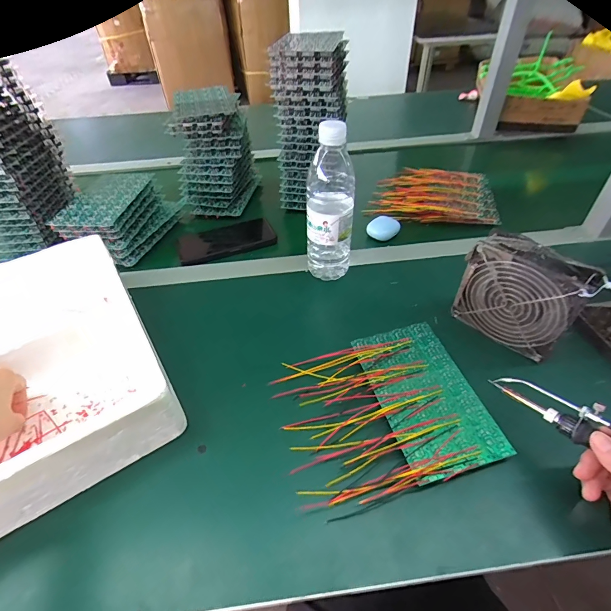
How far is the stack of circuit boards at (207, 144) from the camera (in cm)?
69.1
